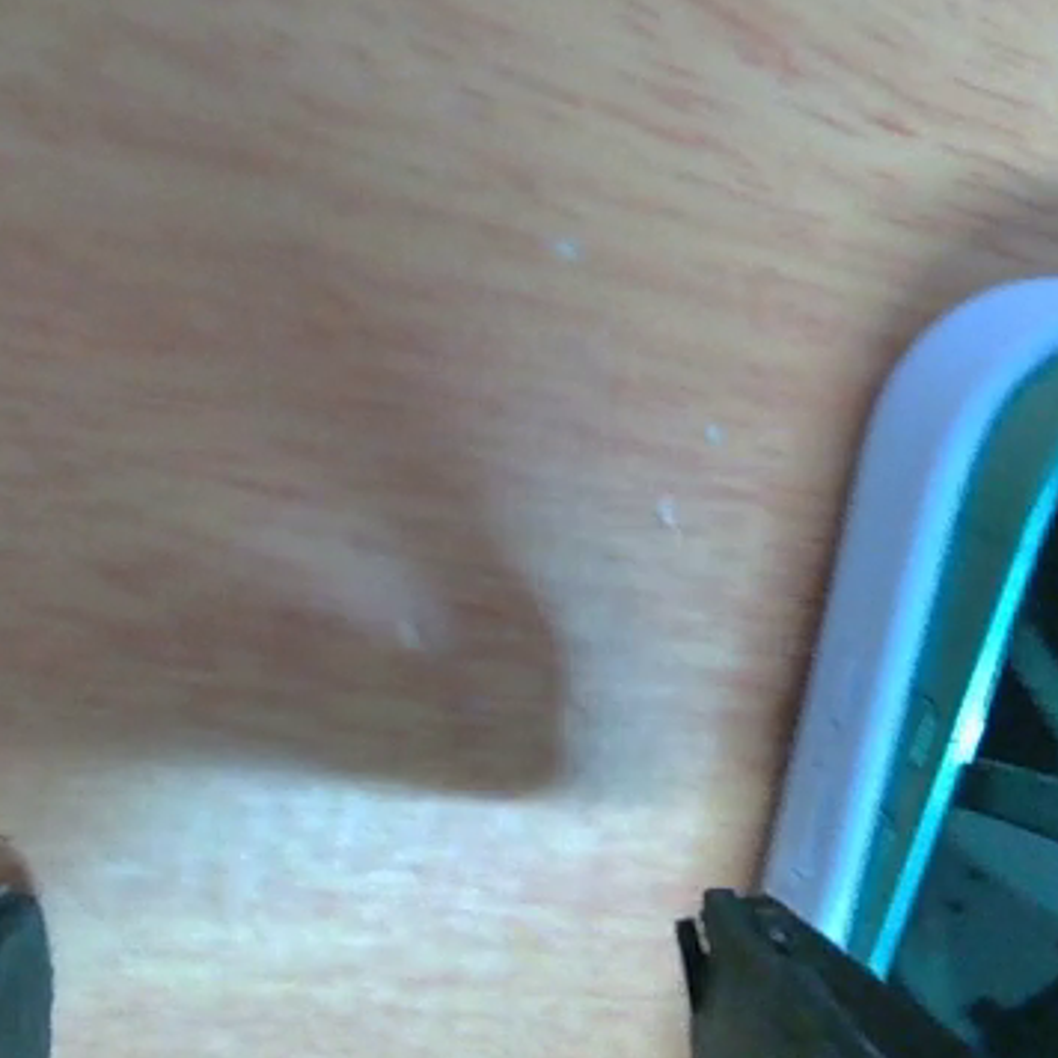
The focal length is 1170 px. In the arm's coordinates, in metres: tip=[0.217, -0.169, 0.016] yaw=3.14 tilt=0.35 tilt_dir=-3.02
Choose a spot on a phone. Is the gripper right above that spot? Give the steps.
Phone: at (1047, 818)
Going straight down, the gripper lands at: (333, 880)
Gap right in the picture ~ 0.060 m
Gap up in the picture ~ 0.006 m
Picture right, in the arm's axes = (cos(yaw), sin(yaw)) = (cos(3.14), sin(3.14)) = (-1.000, 0.002)
Picture up, in the arm's axes = (-sin(yaw), cos(yaw)) = (-0.002, -1.000)
Move = gap right * picture right + gap up * picture up = 0.060 * (-1.000, 0.002) + 0.006 * (-0.002, -1.000) = (-0.060, -0.006) m
New position = tip + move = (0.217, -0.169) + (-0.060, -0.006) = (0.157, -0.175) m
Distance to move = sqrt((-0.060)**2 + (-0.006)**2) = 0.060 m
Lined up (within 0.02 m)? 0.060 >= 0.02, so no
